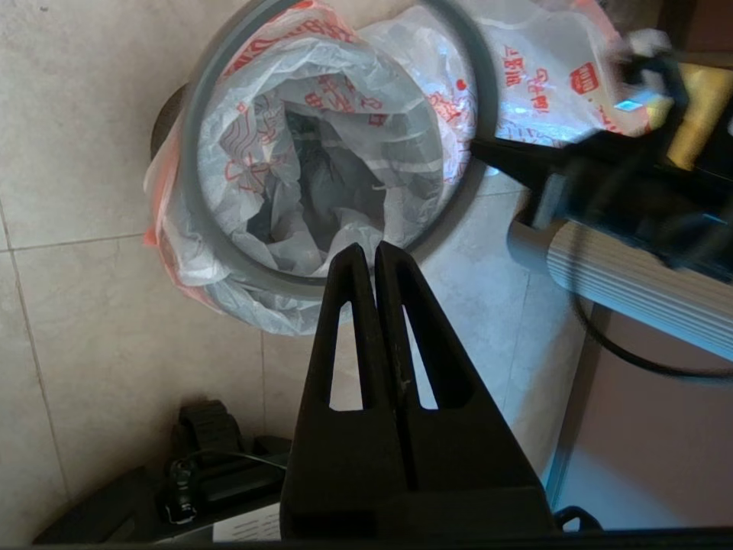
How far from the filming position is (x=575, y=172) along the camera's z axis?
13.41 inches

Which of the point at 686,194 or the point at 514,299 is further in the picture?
the point at 514,299

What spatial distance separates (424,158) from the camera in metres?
0.452

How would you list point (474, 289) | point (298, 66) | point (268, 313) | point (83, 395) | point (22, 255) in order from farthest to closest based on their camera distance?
point (474, 289) > point (83, 395) > point (22, 255) > point (268, 313) > point (298, 66)

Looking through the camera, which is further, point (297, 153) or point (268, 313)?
point (297, 153)

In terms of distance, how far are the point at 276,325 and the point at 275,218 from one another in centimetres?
18.9

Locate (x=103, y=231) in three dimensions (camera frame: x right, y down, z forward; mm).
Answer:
(-327, -54, 591)

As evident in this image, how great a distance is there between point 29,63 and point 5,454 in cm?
49.1

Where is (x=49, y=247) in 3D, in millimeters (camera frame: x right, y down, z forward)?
(-381, -34, 564)

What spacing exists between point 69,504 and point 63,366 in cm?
22.9

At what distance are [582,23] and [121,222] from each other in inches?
24.50

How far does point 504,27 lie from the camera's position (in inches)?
26.70

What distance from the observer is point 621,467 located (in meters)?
1.240

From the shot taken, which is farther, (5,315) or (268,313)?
(5,315)

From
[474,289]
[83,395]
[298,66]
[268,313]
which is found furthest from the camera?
[474,289]

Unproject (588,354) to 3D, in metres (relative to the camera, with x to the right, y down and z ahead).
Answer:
(0.543, 0.197, 1.265)

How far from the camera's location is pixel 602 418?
49.69 inches

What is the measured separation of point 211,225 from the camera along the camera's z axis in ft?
1.141

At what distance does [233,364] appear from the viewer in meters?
0.754

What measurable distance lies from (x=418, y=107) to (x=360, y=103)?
0.048 metres

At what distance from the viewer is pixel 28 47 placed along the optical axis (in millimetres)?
498

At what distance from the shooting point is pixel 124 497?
1.948 feet

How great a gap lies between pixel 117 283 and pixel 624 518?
4.213 feet
